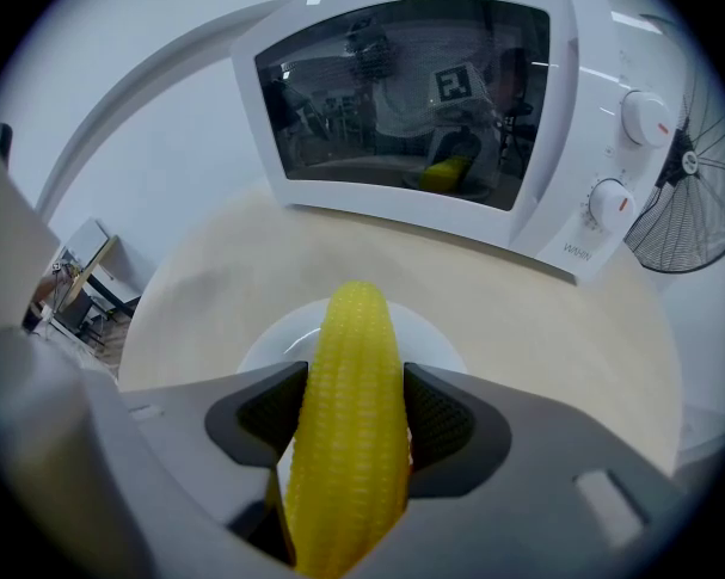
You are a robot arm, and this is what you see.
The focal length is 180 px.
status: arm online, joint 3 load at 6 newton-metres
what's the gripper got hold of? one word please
corn
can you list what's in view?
there's a yellow corn cob in the gripper, a white plate, a white microwave with two knobs, a round pale table, a fan and some furniture in the background.
Please tell me the depth of the corn cob at (350,432) as seen from the camera. Give it in centimeters. Answer in JSON.
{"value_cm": 6.2}
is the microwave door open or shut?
it's shut
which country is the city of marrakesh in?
marrakesh is in morocco.
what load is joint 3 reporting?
joint 3 is reporting a load of 6 newton-metres.
What's the distance to the small white plate at (440,338) from the camera position, in centimeters? Answer in JSON.
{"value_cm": 11.6}
